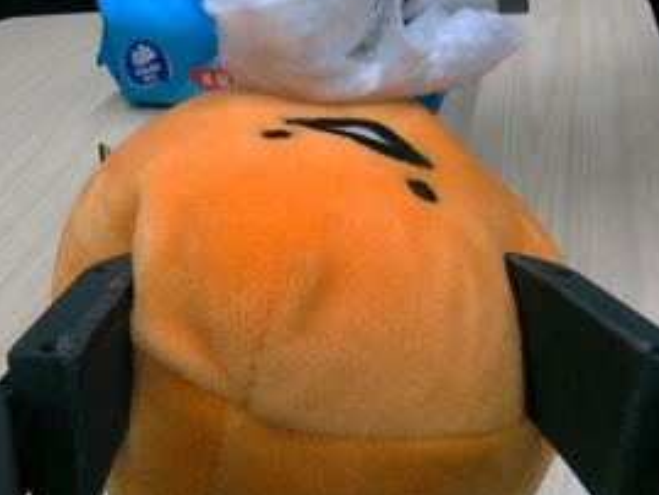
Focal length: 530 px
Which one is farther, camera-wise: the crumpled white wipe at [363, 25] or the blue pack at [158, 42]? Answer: the blue pack
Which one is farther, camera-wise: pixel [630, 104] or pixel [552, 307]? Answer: pixel [630, 104]
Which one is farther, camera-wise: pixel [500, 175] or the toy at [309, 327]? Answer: pixel [500, 175]
